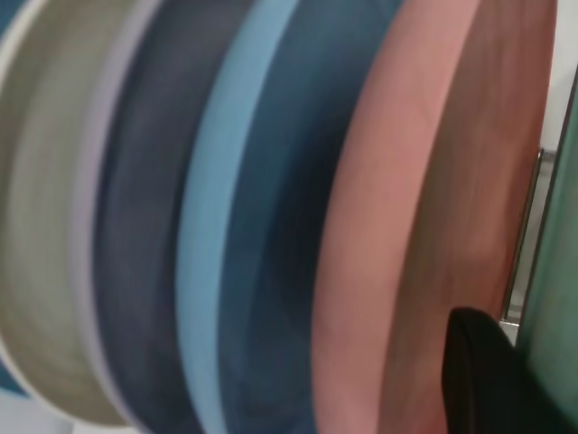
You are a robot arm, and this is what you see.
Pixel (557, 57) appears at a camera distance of 11 in.
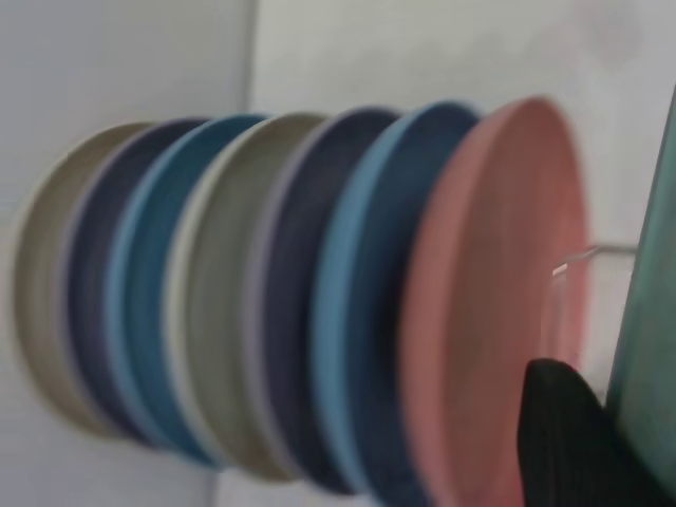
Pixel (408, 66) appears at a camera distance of 17 in.
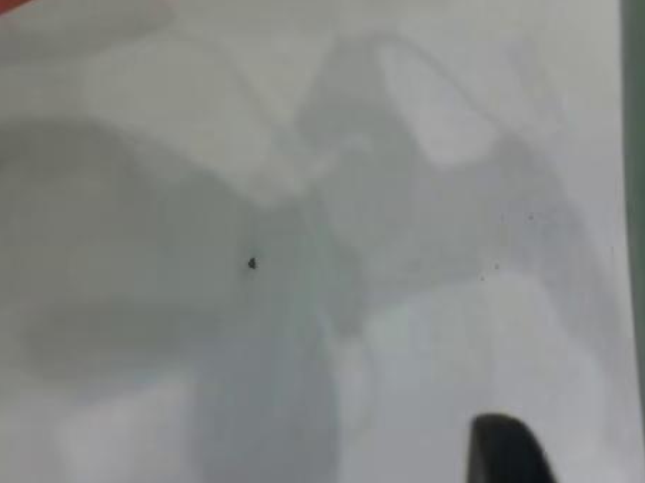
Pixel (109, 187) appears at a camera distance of 12 in.
